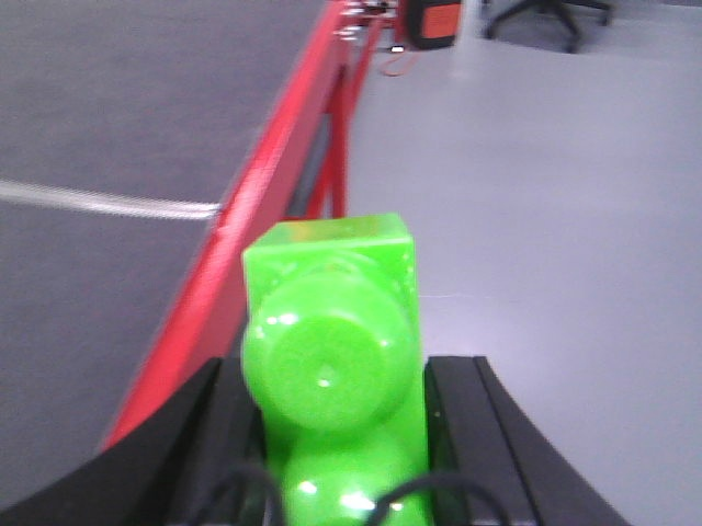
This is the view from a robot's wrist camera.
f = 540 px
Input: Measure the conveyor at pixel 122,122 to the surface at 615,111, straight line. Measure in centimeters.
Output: 205.7
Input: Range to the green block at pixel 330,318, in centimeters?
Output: 8.9
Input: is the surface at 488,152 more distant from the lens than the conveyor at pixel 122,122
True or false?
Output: true
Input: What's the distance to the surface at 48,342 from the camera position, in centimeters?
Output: 51.7
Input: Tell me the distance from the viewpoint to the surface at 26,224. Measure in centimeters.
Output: 64.0
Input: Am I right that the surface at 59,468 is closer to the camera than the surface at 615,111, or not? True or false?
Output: true
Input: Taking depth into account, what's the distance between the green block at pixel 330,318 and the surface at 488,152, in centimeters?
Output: 205.4
